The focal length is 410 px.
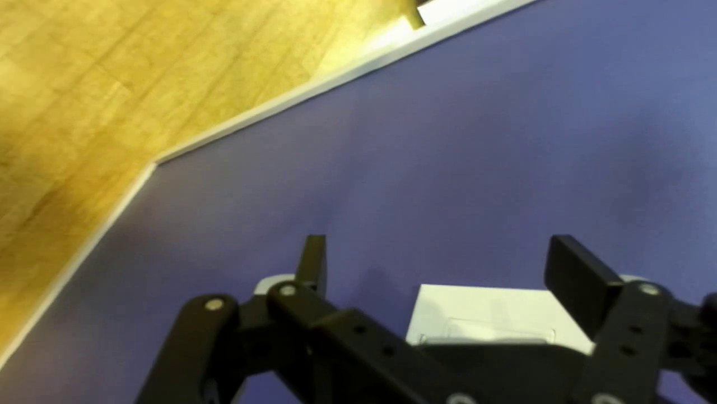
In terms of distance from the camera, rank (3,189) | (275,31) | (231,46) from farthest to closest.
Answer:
(275,31), (231,46), (3,189)

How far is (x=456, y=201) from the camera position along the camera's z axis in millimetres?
332

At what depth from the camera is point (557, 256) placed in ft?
0.50

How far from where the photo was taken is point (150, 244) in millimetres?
753

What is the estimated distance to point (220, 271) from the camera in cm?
51.5

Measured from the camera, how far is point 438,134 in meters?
0.41

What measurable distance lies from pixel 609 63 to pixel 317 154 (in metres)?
0.34

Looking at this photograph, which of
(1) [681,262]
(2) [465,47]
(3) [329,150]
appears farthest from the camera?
(3) [329,150]

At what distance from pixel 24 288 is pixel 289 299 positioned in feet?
3.84

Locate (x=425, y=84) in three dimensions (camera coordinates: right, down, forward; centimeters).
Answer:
(7.7, -14.3, 49.4)

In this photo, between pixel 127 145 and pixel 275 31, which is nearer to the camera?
pixel 127 145

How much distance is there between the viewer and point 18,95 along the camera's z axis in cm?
100.2

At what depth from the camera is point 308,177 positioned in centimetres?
52.6

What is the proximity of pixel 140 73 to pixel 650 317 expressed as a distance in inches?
55.07

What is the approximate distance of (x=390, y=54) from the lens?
60.2 centimetres

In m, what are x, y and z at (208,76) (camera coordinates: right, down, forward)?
(-0.513, -0.430, 1.383)

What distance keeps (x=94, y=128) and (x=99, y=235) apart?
31.1 cm

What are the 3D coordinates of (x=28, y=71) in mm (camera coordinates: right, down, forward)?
(-827, -329, 1022)

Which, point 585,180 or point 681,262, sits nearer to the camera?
point 681,262

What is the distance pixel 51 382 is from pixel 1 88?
29.79 inches

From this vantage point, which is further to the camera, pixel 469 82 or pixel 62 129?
pixel 62 129

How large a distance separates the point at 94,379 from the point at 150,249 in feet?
0.80

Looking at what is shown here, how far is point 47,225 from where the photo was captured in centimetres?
101.7
